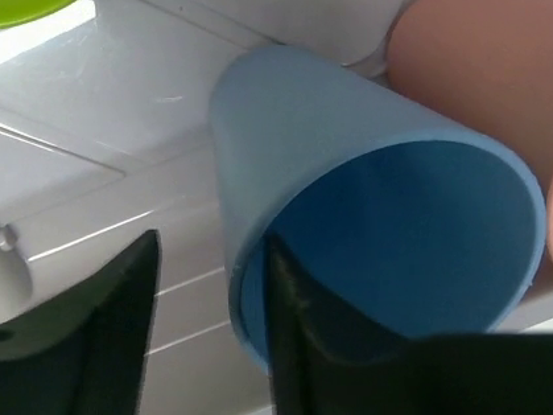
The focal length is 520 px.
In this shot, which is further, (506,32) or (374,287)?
(374,287)

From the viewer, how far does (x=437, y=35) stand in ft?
0.67

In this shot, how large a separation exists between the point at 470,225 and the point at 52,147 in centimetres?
17.6

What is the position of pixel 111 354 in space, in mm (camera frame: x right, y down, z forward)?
(-29, 26, 91)

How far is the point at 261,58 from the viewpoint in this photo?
0.708ft

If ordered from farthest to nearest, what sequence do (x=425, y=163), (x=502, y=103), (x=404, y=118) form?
(x=425, y=163) → (x=502, y=103) → (x=404, y=118)

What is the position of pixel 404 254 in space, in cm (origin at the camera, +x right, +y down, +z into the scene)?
(4.6, 1.7, 19.3)

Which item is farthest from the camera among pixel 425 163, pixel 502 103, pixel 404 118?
pixel 425 163

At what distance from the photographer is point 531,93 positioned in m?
0.15

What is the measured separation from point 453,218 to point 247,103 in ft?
0.26

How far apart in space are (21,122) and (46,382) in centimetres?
18.8

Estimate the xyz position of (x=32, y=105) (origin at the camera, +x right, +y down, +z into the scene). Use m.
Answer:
(-0.106, -0.044, 0.215)

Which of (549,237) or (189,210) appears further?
(189,210)

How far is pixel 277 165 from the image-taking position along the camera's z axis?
132 millimetres

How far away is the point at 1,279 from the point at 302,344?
0.710 feet

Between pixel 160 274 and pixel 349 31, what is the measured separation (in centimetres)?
14.8

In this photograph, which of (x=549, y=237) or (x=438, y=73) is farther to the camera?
(x=438, y=73)

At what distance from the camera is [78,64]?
212mm

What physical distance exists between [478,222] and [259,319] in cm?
7.4

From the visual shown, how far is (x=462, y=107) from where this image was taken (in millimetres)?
179

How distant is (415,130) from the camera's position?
125 millimetres

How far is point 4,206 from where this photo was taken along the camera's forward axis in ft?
0.77

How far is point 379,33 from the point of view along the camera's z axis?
0.24m
